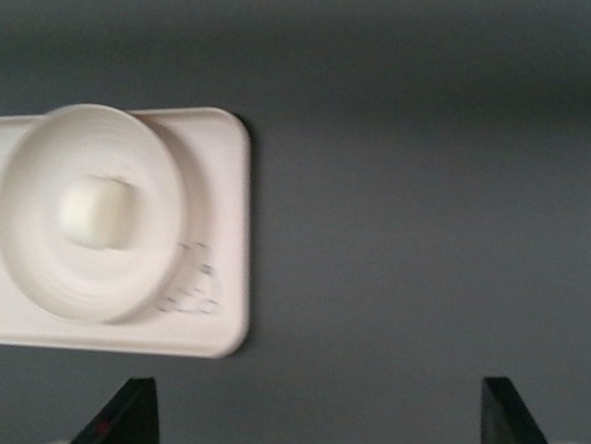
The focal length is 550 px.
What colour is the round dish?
The round dish is white.
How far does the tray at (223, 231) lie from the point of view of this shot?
50.9 cm from the camera.
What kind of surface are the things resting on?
A plain dark grey surface
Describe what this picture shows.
A round white dish holding a small pale, rounded item sits on a light tray with a line drawing on it, at the left of a dark grey surface, with two dark gripper tips at the bottom edge.
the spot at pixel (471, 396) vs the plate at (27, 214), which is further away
Looks like the plate at (27, 214).
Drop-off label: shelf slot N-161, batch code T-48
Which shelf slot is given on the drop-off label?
Slot N-161
